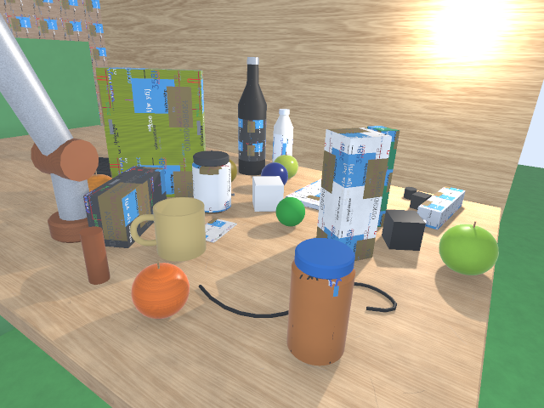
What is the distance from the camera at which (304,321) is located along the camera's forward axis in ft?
1.174

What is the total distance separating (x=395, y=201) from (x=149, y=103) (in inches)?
23.03

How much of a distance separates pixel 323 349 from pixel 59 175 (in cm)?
48.3

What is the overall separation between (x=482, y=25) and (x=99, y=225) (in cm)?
91.1

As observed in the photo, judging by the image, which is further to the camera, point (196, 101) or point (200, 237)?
point (196, 101)

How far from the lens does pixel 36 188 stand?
83.6cm

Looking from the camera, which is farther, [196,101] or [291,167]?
[291,167]

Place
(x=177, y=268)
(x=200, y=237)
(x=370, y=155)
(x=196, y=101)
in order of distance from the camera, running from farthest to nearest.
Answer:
(x=196, y=101) > (x=200, y=237) > (x=370, y=155) > (x=177, y=268)

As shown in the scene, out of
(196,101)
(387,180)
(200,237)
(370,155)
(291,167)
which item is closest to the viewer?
(370,155)

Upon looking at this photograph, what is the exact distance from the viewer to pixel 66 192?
23.07 inches

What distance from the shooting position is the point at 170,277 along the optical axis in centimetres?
42.0

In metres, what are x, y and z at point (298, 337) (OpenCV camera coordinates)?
(0.028, 0.138, 0.370)

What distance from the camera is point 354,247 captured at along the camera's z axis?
568 mm

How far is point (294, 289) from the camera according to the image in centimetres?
35.9

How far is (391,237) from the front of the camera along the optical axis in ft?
2.008

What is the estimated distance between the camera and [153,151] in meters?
0.767

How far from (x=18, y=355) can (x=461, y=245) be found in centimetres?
156.8

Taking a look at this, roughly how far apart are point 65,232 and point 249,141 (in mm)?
500

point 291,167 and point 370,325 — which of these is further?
point 291,167

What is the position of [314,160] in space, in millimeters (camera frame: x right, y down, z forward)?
(139, -142, 1153)

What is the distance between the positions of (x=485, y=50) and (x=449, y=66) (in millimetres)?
80

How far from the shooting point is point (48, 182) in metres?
0.876

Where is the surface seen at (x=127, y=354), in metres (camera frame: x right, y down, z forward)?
(-0.157, 0.163, 0.385)
